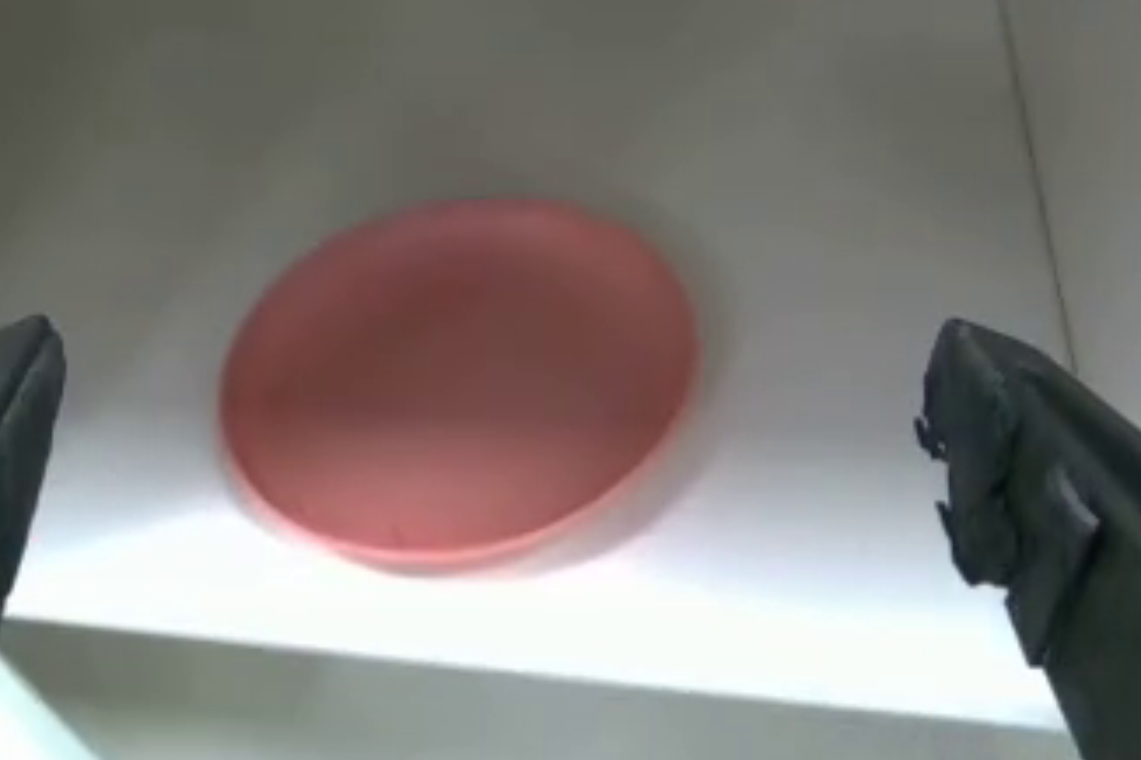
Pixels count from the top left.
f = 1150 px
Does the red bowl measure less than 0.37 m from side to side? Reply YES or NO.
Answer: YES.
